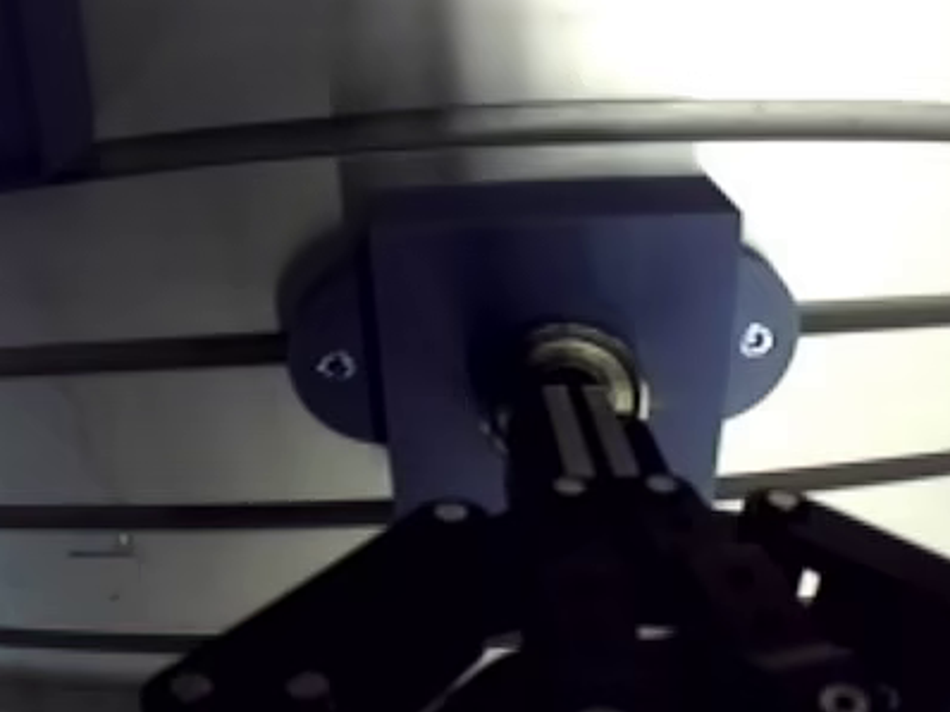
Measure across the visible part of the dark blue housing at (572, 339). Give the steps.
Real size ~ 11.7 cm
Opposite edges: (288, 361), (795, 322)
Size in pixels = sqrt((795 - 288)**2 + (361 - 322)**2) = 508 px
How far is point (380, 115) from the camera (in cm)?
19.5
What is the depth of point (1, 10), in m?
0.151
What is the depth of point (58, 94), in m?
0.168
